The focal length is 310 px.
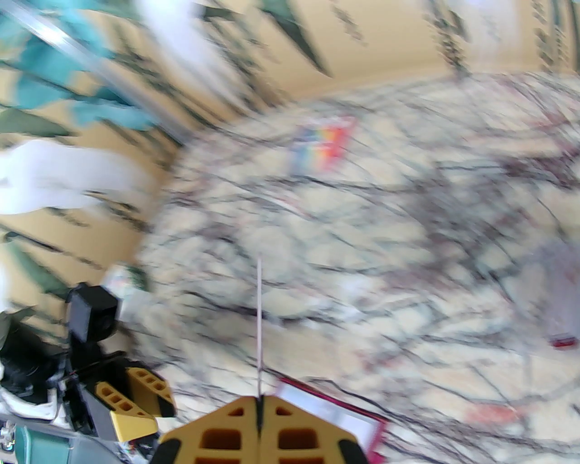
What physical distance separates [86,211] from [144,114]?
1.113ft

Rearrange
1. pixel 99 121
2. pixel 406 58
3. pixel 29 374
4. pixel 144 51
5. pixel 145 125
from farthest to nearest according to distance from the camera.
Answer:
pixel 145 125, pixel 99 121, pixel 144 51, pixel 406 58, pixel 29 374

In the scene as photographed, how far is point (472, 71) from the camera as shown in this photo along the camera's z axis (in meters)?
0.358

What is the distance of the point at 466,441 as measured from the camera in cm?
18.6

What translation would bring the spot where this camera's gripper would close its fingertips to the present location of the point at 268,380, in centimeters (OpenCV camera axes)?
(0.7, 14.5, 28.0)

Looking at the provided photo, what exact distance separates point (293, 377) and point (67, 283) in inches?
25.24

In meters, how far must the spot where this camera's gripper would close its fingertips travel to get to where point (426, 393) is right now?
0.255

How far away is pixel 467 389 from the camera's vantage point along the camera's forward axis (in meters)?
0.216

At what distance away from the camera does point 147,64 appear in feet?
2.137

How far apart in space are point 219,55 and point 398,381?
67.6cm

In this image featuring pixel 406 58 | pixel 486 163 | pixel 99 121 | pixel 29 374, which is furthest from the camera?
pixel 99 121

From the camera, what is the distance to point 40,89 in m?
0.568

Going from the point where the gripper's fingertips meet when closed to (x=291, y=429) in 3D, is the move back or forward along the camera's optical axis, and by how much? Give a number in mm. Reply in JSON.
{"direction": "back", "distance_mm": 23}

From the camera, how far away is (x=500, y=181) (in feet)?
0.912

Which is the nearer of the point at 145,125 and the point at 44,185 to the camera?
the point at 44,185

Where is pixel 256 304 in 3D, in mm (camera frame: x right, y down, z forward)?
(-8, 103, 445)

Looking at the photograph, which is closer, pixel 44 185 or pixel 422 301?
pixel 422 301

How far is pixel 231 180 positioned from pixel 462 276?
19.19 inches

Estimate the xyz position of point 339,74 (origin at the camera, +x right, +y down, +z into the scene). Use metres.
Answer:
(0.156, -0.320, 0.531)

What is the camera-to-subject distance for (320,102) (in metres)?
0.570

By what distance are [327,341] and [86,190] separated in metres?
0.705

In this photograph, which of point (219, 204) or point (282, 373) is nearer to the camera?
point (282, 373)

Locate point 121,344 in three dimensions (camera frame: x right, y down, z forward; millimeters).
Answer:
(-312, 243, 590)

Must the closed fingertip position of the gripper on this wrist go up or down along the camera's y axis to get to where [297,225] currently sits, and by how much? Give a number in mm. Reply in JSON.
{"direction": "up", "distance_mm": 62}

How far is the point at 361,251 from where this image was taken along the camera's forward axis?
375 mm

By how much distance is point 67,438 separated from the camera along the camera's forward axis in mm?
646

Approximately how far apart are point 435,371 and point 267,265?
0.291 metres
